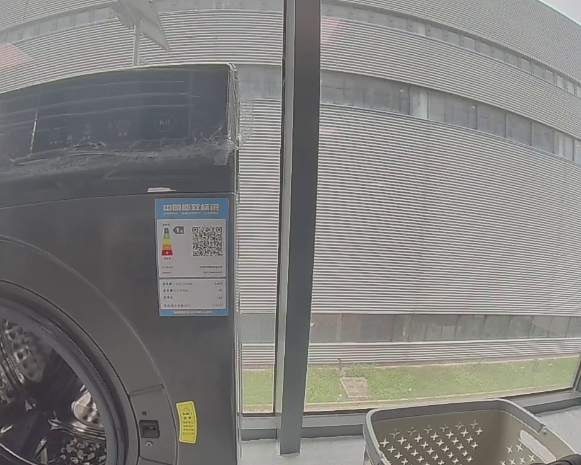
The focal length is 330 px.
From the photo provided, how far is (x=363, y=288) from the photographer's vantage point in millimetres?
1017

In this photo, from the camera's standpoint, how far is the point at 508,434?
0.551 m

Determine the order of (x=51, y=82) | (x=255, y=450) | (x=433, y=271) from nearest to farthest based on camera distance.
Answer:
1. (x=51, y=82)
2. (x=255, y=450)
3. (x=433, y=271)

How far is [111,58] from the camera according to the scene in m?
0.885

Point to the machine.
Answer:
[78,351]

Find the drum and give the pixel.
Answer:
(26, 411)

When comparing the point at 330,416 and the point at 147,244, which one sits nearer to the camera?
the point at 147,244

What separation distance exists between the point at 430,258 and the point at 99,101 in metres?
1.015

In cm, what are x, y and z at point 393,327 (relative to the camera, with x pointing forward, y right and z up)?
(104.0, 34.8, -30.2)

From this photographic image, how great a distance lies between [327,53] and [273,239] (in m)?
0.574

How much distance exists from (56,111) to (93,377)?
0.270 m

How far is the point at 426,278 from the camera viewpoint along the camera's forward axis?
1.048m

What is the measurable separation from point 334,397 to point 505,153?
105.0cm

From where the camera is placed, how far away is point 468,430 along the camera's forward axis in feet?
1.911

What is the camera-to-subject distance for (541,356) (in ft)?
3.797

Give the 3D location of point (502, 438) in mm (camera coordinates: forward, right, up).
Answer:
(558, 487, -420)

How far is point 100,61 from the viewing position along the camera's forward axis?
88.1cm

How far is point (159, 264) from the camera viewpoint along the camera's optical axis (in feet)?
0.948

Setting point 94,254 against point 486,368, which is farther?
point 486,368
